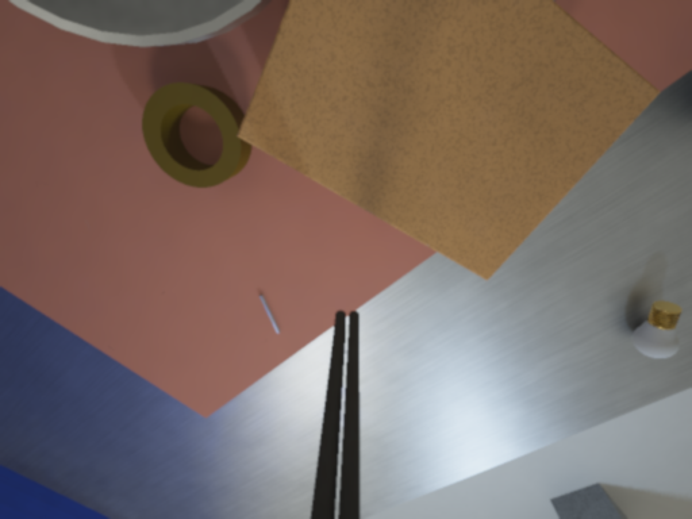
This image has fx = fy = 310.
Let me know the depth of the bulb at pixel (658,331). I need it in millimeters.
204
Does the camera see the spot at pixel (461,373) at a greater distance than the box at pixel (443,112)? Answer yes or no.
yes
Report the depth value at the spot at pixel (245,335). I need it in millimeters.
239
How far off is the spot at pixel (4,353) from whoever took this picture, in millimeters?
257
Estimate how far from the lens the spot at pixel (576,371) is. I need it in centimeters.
24.4
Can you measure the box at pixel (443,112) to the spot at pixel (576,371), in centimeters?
25.0
